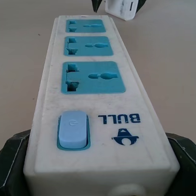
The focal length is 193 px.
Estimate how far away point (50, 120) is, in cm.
8.1
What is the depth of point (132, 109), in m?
0.086
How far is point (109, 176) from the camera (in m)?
0.066
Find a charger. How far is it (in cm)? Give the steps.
Location: (122, 9)
Edges: (105, 10), (136, 10)
Apparent span = 136 − 105 = 31 px
Actual span ≈ 4.6 cm
Depth = focal length × actual span / apparent span = 193 × 4.6 / 31 = 28.6 cm
